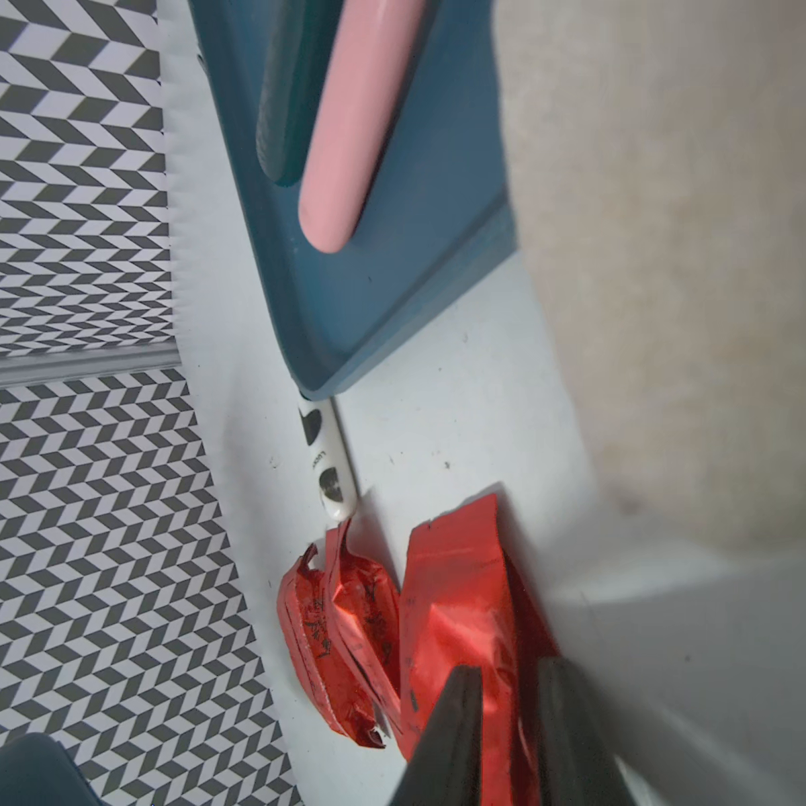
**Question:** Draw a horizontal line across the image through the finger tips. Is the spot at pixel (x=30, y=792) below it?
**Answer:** Yes.

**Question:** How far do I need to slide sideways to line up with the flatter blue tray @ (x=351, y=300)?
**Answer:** Just about 4.1 centimeters left.

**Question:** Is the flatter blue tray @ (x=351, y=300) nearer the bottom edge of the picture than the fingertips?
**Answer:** No.

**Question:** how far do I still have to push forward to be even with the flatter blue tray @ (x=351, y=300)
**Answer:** The flatter blue tray @ (x=351, y=300) is 7.1 centimeters ahead.

